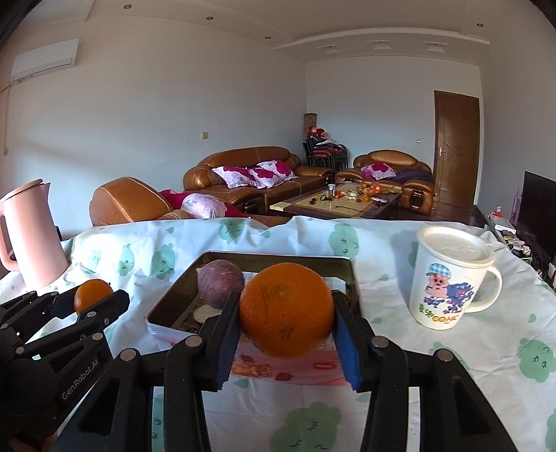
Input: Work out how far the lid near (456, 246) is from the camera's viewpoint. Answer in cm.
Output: It's about 19.6 centimetres away.
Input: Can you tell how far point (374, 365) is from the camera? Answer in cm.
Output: 6.2 centimetres or so.
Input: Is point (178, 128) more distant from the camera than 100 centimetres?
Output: Yes
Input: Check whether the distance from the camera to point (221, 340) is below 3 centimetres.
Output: No
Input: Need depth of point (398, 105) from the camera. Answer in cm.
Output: Depth: 332.6 centimetres.
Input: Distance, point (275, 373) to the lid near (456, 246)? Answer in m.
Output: It's about 0.228 metres.
